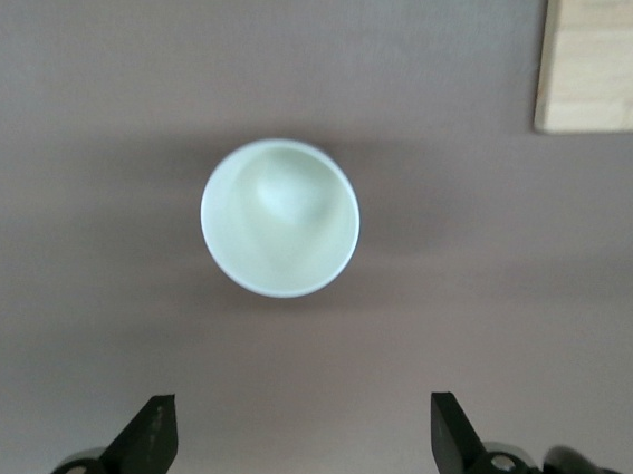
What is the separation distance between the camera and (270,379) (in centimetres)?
33.0

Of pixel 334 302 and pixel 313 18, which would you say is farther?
pixel 334 302

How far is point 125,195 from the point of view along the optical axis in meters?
0.288

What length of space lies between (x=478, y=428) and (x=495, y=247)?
0.155 m

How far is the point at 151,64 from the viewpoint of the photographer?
0.260 meters

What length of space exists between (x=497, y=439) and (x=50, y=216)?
1.219 feet

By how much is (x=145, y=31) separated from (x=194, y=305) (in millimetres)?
179

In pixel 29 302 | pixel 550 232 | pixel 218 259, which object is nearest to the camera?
pixel 218 259

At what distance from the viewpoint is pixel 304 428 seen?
344 millimetres

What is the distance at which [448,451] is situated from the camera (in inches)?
4.83

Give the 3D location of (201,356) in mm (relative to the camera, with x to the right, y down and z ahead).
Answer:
(-86, 90, 327)

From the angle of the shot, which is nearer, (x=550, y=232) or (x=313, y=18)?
(x=313, y=18)

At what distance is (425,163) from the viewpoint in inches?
10.59

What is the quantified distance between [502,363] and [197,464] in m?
0.263

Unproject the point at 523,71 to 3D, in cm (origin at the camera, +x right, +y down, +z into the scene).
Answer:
(12.1, -9.7, 24.8)

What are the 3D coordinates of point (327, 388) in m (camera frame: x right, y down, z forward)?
(0.009, 0.117, 0.330)

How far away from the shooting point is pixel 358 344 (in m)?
0.315

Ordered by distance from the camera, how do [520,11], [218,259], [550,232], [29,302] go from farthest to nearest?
[29,302] > [550,232] > [520,11] > [218,259]

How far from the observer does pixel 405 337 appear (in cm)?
31.1

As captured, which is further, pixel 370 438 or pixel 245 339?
pixel 370 438

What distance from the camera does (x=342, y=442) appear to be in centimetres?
34.6

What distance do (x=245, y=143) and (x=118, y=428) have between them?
0.850 feet

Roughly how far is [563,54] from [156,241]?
0.273m
